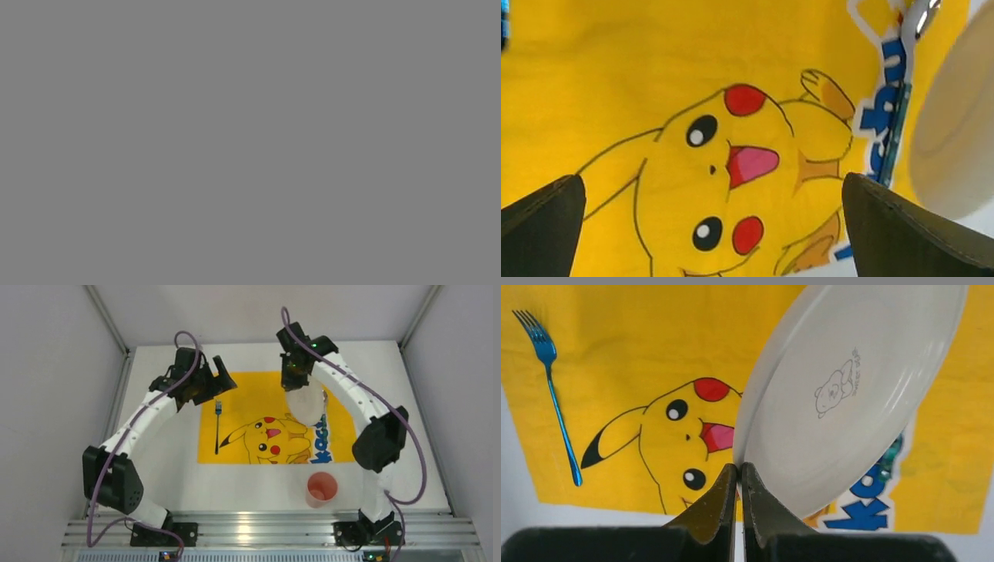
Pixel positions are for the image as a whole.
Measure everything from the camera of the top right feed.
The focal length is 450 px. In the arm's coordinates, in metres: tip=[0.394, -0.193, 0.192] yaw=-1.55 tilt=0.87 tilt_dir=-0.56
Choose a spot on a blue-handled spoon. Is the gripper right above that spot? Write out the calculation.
Blue-handled spoon: pixel (902, 98)
Where the gripper would land: (570, 118)
Gap right in the image ≈ 0.332 m
Gap up in the image ≈ -0.008 m (as if seen from straight overhead; perspective puts the point's pixel above the landing spot)
Image right, in the arm's axes = (cos(yaw), sin(yaw)) = (cos(-1.55), sin(-1.55)) = (0.021, -1.000)
Image up, in the arm's axes = (-sin(yaw), cos(yaw)) = (1.000, 0.021)
Move = gap right × image right + gap up × image up = 0.332 × (0.021, -1.000) + (-0.008) × (1.000, 0.021) = (-0.001, -0.332) m
Goal = tip + move = (0.394, -0.193) + (-0.001, -0.332) = (0.393, -0.525) m
Distance to move = √((-0.001)² + (-0.332)²) = 0.332 m
Lined up (within 0.02 m)? 0.332 ≥ 0.02, so no
